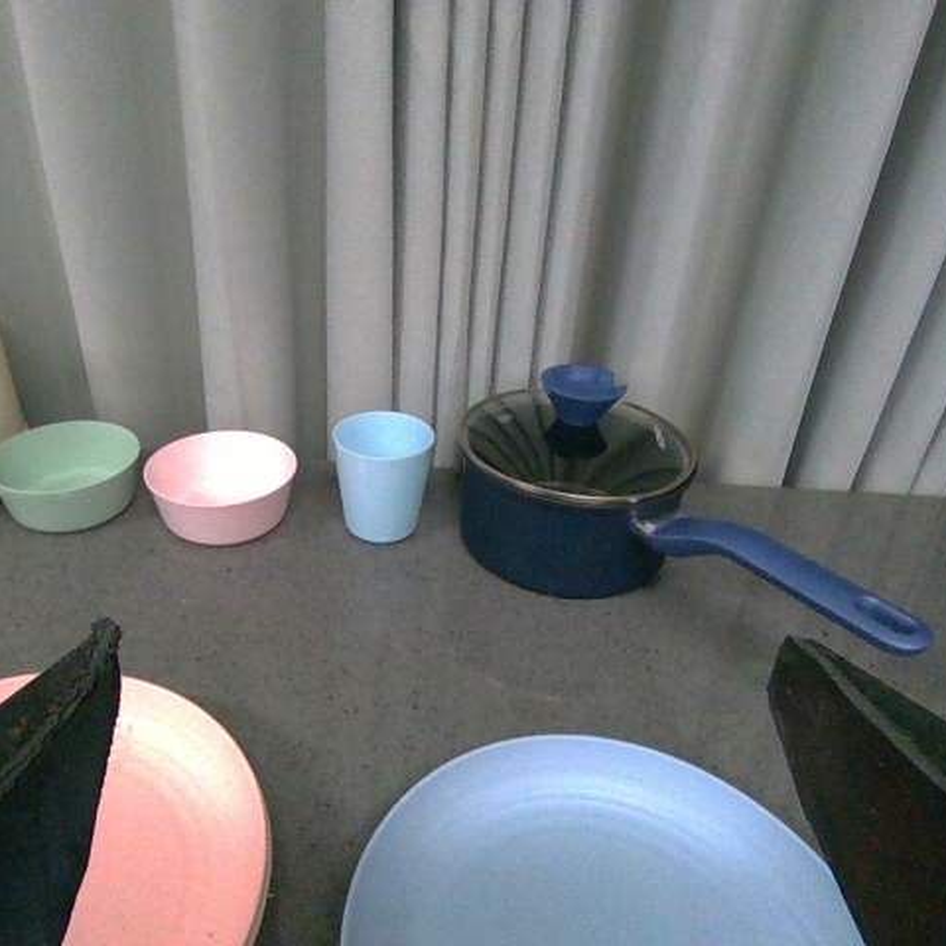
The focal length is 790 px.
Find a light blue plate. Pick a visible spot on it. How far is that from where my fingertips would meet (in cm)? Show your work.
Where the fingertips would meet: at (436, 659), depth ≈ 10.0 cm
Light blue plate: at (602, 850), depth ≈ 37.4 cm
Forward = object depth − fingertip depth = 37.4 − 10.0 = 27.4 cm
Right of the fingertips ≈ 10.1 cm
Down from the fingertips ≈ 15.4 cm
Distance = √(forward² + right² + down²) = √(27.4² + 10.1² + 15.4²) = 33.0 cm
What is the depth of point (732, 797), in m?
0.371
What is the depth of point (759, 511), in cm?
65.0
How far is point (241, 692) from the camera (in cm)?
46.4
